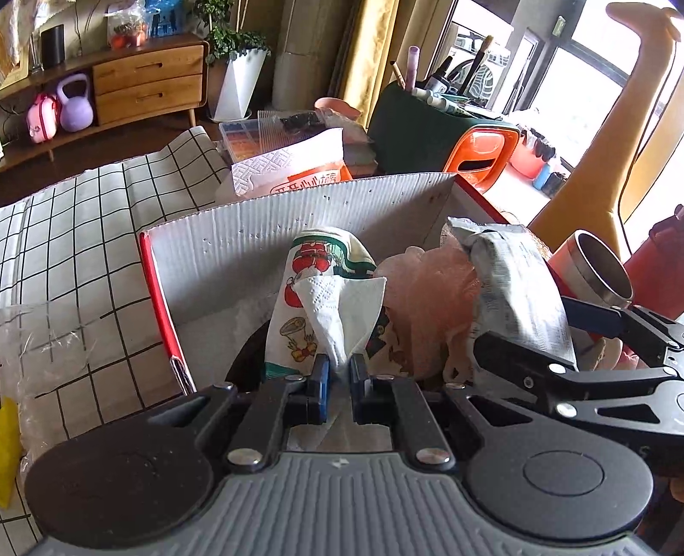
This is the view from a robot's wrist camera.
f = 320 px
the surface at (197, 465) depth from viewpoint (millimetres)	52
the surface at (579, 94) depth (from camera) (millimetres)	1711
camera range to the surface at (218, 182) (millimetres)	353
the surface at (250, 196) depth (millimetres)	259
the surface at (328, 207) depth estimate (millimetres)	238
